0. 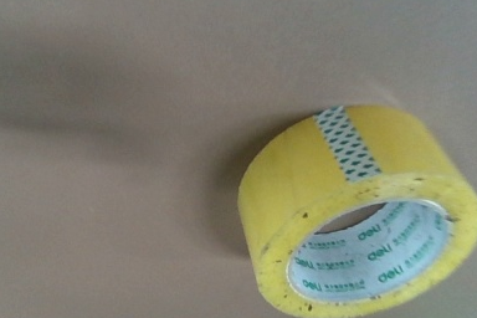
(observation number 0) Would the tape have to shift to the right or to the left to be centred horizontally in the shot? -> left
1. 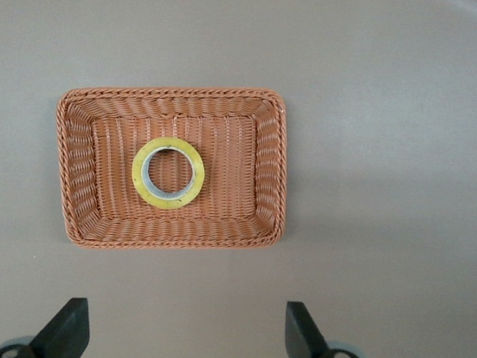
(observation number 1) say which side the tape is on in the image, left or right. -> left
